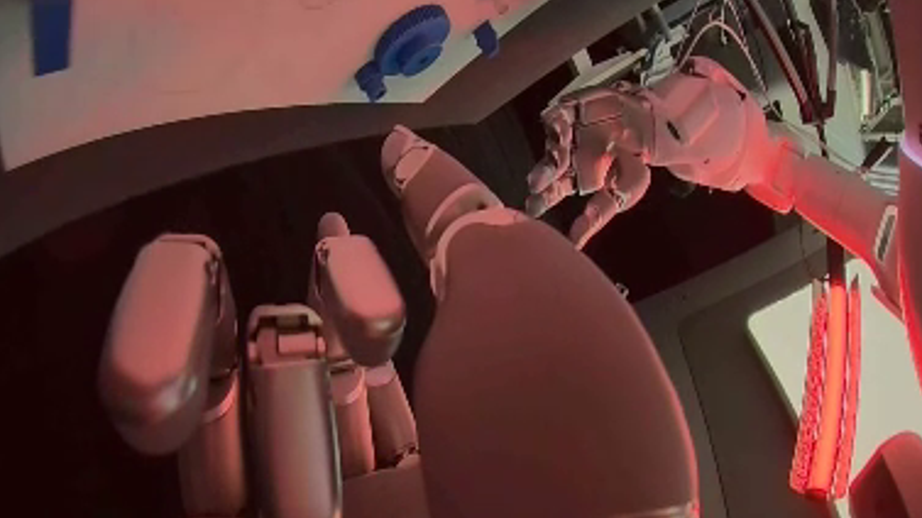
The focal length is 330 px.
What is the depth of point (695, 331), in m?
1.833
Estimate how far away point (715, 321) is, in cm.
176.9
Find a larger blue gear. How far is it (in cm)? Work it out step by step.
Position in the image: (416, 40)
Edge pixels: (379, 68), (447, 17)
Span in pixels = √((447 - 379)² + (68 - 17)²) = 85 px
True span ≈ 5.9 cm
Depth = focal length × true span / span in pixels = 330 × 5.9 / 85 = 22.9 cm
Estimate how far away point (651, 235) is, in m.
2.330
